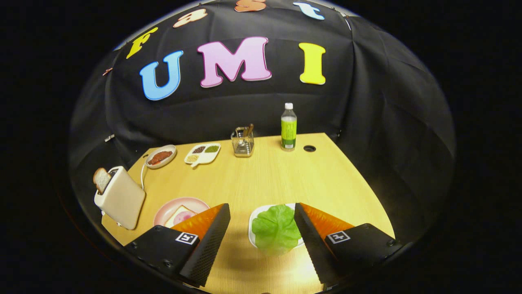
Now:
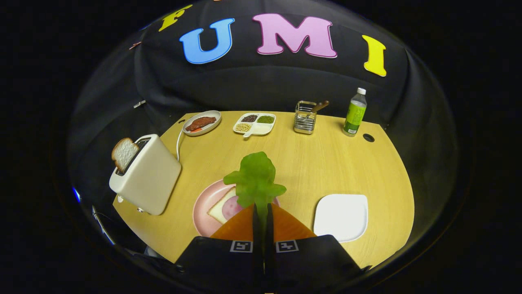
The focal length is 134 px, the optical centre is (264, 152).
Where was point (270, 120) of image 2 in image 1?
[216, 149]
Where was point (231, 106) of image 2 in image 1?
[184, 140]
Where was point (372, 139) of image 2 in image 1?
[314, 149]
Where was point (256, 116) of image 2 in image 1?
[204, 147]
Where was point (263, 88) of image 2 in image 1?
[208, 120]
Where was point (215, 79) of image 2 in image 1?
[169, 114]
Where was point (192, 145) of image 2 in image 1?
[153, 177]
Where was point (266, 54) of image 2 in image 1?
[208, 87]
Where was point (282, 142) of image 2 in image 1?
[224, 167]
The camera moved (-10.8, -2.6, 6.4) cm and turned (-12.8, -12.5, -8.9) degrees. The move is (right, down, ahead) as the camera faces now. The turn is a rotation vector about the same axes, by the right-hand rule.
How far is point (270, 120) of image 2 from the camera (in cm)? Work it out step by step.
In image 1: (216, 149)
Lens distortion: too large to triangulate
Depth by eye ~ 54.0 cm
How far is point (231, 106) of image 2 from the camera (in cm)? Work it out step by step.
In image 1: (184, 140)
Lens distortion: too large to triangulate
Depth by eye ~ 70.3 cm
